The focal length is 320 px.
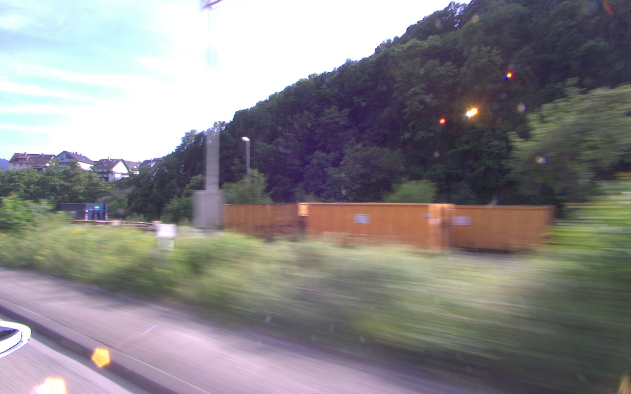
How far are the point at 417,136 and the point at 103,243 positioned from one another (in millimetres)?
79984

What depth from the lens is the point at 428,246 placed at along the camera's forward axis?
1334 centimetres

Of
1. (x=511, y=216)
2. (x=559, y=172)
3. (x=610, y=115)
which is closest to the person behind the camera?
(x=511, y=216)

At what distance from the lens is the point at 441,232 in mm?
13735

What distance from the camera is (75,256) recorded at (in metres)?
6.77

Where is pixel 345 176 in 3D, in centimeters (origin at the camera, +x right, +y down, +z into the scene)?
(667, -579, 7227)

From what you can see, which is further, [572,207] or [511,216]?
[572,207]

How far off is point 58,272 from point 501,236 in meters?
15.7

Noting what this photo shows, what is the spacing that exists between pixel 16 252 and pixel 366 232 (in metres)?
12.2

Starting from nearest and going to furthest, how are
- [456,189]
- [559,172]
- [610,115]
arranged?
[610,115]
[559,172]
[456,189]

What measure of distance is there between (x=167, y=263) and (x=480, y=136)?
278ft

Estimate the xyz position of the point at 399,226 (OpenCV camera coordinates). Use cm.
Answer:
(367, 98, 1413)

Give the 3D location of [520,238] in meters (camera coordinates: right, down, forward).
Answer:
(8.86, 1.50, 14.00)

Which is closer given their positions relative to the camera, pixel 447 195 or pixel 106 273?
pixel 106 273

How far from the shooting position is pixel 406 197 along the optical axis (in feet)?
70.5

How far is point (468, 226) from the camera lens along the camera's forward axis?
50.1 feet

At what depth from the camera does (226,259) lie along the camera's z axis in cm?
520

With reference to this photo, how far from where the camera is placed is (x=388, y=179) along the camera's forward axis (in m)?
71.2

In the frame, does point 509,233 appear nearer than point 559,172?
Yes

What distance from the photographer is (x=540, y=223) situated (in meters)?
13.6

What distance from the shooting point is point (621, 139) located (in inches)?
567

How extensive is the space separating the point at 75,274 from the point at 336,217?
38.4ft

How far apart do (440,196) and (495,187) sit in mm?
11771
